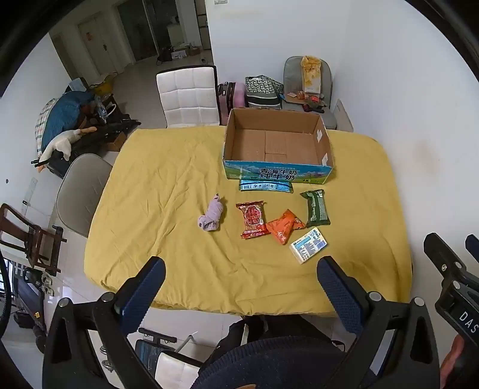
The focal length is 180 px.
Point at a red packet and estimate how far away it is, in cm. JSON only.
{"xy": [252, 219], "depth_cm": 52.9}
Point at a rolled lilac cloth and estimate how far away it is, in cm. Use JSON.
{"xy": [211, 216], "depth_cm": 52.1}
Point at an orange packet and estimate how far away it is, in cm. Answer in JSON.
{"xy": [284, 225], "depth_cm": 50.7}
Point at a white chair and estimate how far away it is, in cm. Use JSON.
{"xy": [188, 95], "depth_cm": 97.9}
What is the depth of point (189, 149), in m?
0.67
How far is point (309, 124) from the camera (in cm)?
63.7
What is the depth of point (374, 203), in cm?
52.3
